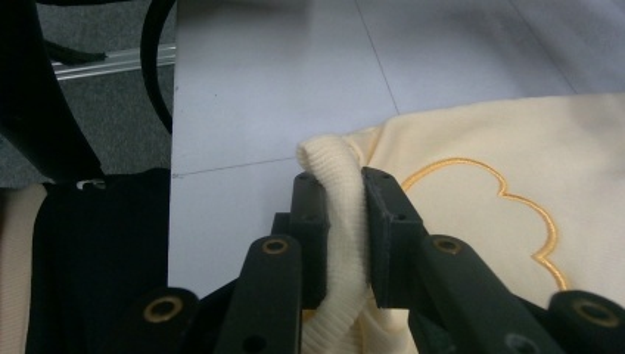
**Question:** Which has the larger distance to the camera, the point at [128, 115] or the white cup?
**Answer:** white cup not found

**Question:** distance from camera to the ribbed cuff?
**Answer:** 3.4 inches

